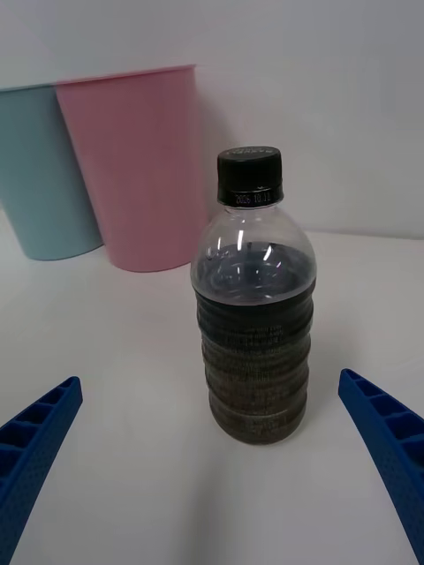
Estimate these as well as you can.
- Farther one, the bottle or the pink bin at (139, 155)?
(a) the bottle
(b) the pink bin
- b
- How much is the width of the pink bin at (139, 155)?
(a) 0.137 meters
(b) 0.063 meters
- a
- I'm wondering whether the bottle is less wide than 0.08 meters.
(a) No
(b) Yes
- b
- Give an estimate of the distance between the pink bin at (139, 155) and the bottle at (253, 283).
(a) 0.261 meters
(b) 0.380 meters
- a
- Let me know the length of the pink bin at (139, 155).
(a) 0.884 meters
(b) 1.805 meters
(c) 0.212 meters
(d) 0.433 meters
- c
